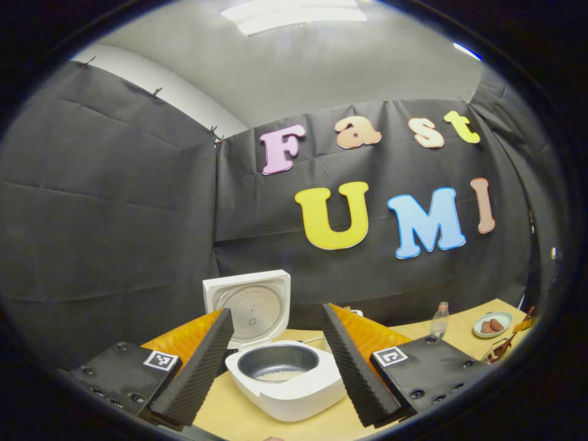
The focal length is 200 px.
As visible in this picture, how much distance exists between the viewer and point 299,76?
1.861 meters

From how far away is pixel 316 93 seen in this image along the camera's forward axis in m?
2.190

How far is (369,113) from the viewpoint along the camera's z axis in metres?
0.964

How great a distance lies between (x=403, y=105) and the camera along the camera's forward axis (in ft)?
2.946

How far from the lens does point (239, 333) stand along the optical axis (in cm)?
43.9

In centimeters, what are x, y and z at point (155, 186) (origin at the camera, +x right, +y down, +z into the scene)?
(-64.8, -18.8, 74.5)

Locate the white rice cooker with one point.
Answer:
(286, 391)

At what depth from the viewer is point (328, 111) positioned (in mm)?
1059

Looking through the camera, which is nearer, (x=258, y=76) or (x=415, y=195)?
(x=415, y=195)

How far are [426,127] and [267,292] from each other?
1241 millimetres

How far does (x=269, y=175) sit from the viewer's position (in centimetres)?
105.9

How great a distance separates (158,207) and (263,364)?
2.800ft

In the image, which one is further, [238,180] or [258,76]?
[258,76]

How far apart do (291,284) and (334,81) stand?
2673 mm

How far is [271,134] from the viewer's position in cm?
113.6

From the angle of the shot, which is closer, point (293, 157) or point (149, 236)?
point (149, 236)

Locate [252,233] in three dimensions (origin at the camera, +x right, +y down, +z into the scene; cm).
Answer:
(-21.7, 7.9, 100.7)

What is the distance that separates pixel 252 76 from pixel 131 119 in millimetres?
1986
